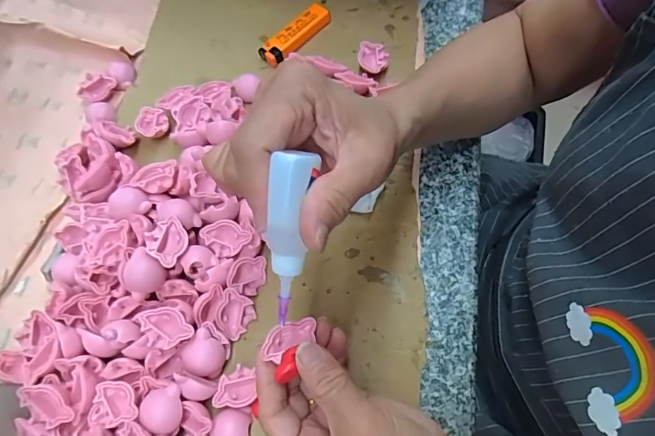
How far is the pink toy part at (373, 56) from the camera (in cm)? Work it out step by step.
Edge pixels: (373, 42), (373, 75)
Physical size ≈ 3.2 cm
Size in pixels = 75 - 42 = 33 px
Focal length ≈ 430 px
Distance from the camera = focal length · physical size / size in pixels = 430 · 3.2 / 33 = 41.7 cm
